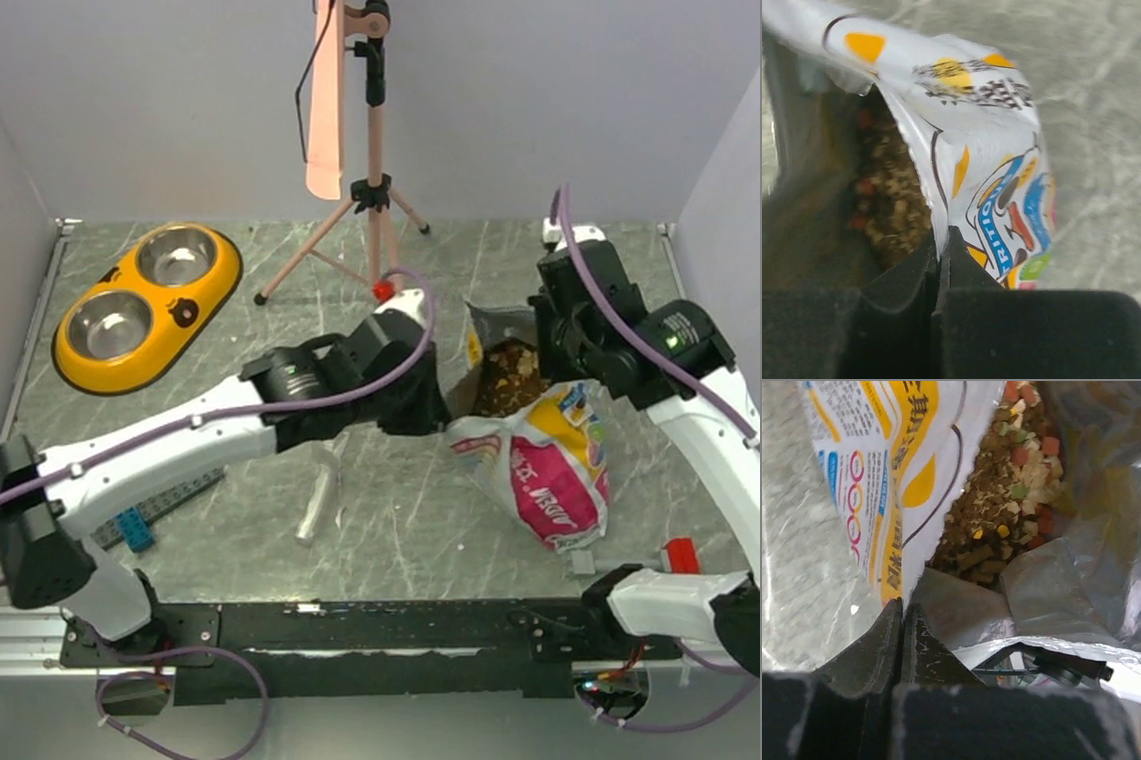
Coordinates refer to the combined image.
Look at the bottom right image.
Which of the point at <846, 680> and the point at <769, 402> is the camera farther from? the point at <769, 402>
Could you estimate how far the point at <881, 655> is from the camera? approx. 9.1 cm
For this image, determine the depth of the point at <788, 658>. approx. 34.4 cm
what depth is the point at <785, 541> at approx. 32.6 cm
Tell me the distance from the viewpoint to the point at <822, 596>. approx. 35.4 cm
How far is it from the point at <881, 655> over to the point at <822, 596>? approx. 28.3 cm
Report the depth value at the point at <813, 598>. approx. 34.9 cm
